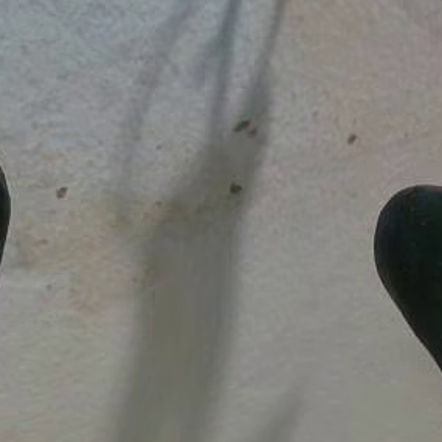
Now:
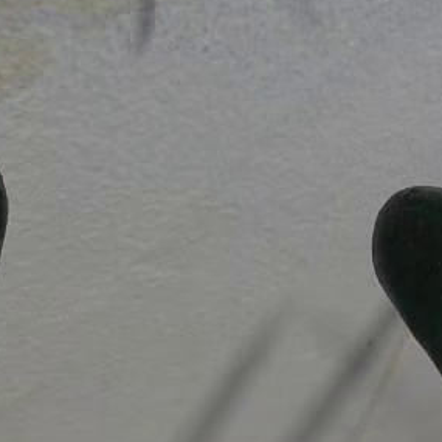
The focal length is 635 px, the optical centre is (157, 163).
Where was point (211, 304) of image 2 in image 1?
[300, 411]
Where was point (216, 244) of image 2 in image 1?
[298, 364]
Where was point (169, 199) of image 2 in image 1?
[259, 337]
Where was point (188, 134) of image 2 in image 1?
[268, 290]
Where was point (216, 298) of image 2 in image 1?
[303, 405]
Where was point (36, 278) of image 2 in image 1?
[165, 412]
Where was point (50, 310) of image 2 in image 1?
[176, 435]
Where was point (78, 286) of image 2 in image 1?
[196, 413]
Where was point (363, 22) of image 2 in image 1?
[387, 188]
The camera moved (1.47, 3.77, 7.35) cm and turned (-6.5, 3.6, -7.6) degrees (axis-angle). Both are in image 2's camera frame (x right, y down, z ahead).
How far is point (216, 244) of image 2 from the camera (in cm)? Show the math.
In image 1: (298, 364)
Lens distortion: small
Corrected for the turn = (298, 364) rotated by (6.5, -3.6, 7.6) degrees = (231, 299)
Parallax in y = 299 − 244 = 55 px
Pixels from centre = 299 − 163 = 136 px
Depth = (focal length × move down − pixels from centre × move ahead) / parallax = (635 × 3.77 − 136 × 7.35) / 55 = (2393.95 − 999.6) / 55 = 1394.35 / 55 = 25.4 cm
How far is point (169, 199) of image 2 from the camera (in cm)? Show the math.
In image 1: (259, 337)
Lens distortion: small
Corrected for the turn = (259, 337) rotated by (6.5, -3.6, 7.6) degrees = (198, 270)
Parallax in y = 270 − 199 = 71 px
Pixels from centre = 270 − 163 = 107 px
Depth = (focal length × move down − pixels from centre × move ahead) / parallax = (635 × 3.77 − 107 × 7.35) / 71 = (2393.95 − 786.45) / 71 = 1607.5 / 71 = 22.6 cm
